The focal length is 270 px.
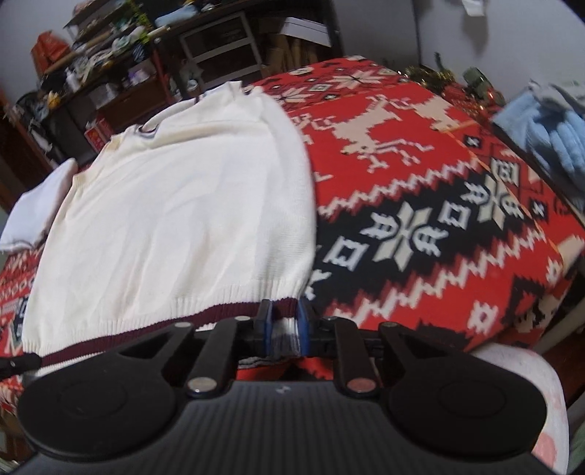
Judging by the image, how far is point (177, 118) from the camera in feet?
1.327

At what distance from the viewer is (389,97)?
1.092 feet

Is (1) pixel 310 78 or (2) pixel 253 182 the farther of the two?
(1) pixel 310 78

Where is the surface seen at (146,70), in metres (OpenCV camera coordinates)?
(-0.880, -1.100, 1.342)

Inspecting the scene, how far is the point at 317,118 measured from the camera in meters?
0.338

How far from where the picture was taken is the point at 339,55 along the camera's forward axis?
131.8cm

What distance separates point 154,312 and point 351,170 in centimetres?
21.7

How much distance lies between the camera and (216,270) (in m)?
0.210

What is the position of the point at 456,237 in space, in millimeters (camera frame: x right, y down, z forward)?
(134, -3, 179)

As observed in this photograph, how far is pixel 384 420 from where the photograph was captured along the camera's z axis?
0.042 meters

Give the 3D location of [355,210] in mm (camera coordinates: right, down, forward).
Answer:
(62, -26, 224)

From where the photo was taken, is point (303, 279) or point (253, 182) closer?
point (303, 279)

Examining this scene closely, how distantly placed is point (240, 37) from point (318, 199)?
71.99 inches

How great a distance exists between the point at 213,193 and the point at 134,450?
255 mm

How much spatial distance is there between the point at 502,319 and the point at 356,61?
0.545 m

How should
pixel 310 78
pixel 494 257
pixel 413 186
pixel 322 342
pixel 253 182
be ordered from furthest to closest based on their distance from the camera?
pixel 310 78, pixel 253 182, pixel 413 186, pixel 494 257, pixel 322 342

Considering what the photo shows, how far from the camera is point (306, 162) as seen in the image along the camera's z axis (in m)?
0.255

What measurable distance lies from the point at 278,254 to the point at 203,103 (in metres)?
0.366

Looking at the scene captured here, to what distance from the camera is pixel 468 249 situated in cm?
16.9

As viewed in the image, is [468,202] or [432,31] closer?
[468,202]

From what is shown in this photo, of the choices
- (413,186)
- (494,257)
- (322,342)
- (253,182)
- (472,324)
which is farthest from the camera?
(253,182)

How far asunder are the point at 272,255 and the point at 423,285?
0.111 m

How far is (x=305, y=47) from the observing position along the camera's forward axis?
131.6 cm
